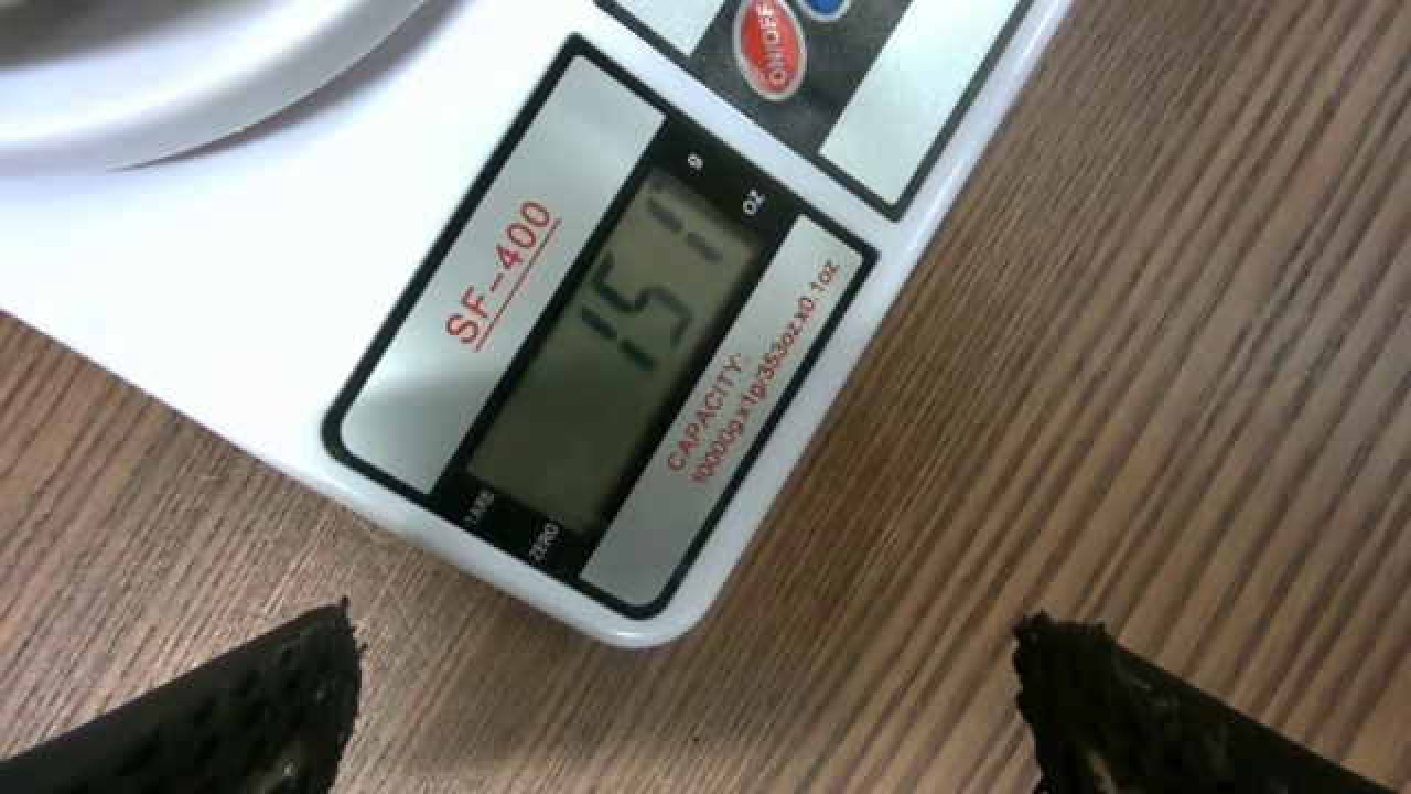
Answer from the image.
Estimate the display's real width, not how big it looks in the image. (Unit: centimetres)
2.0 centimetres, roughly.
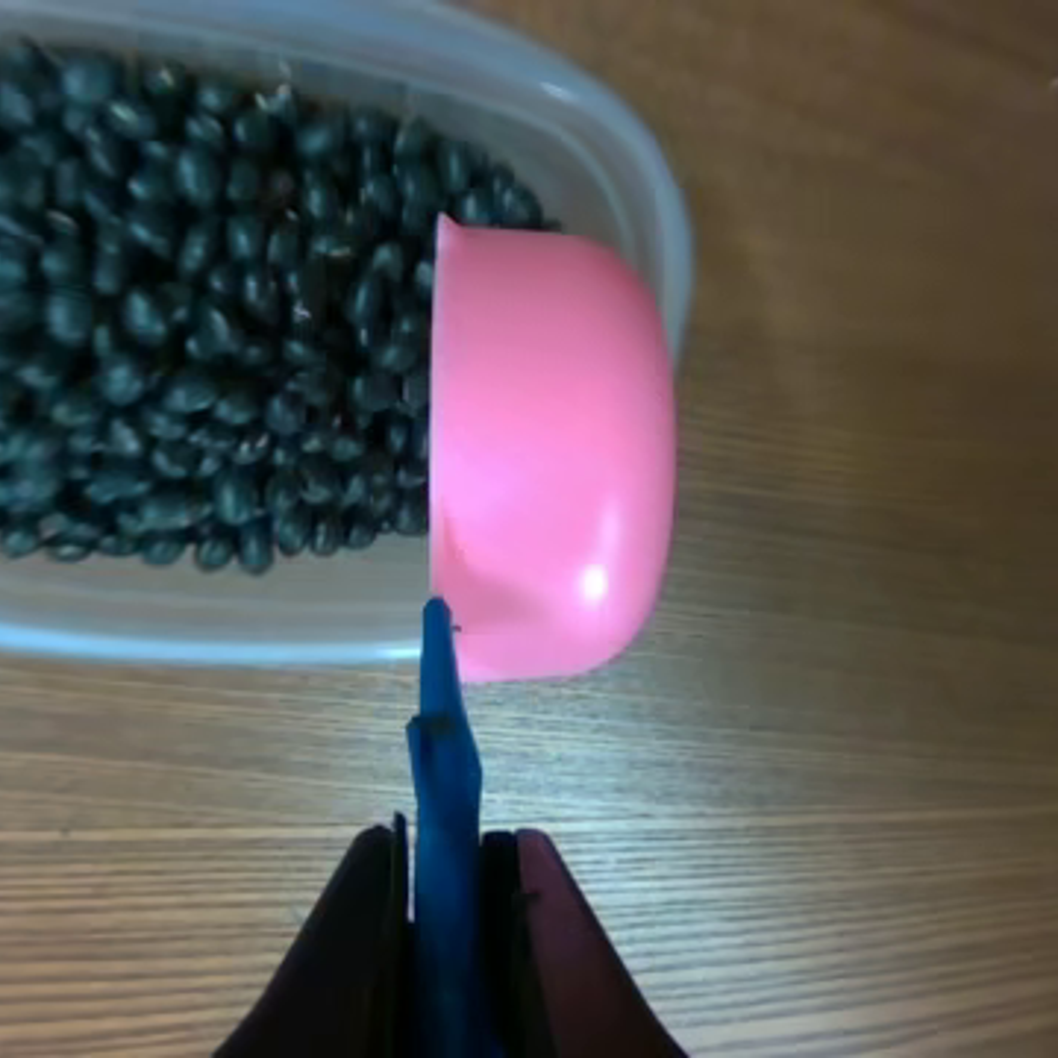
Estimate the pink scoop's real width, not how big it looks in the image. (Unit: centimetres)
4.1 centimetres, roughly.
